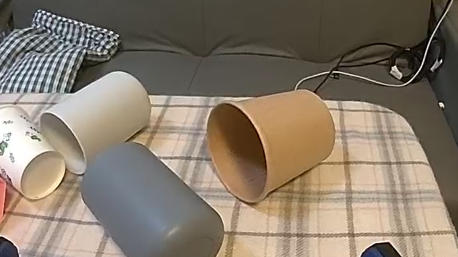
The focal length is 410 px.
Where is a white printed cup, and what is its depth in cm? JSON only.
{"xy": [16, 151], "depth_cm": 34.2}
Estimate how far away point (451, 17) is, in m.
0.813
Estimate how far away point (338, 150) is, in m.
0.400
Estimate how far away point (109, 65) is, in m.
1.004
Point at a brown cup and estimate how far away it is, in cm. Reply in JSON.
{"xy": [271, 143], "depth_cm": 30.6}
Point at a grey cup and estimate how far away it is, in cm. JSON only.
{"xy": [152, 213], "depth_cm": 26.8}
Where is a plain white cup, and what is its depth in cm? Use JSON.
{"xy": [97, 119], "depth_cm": 37.5}
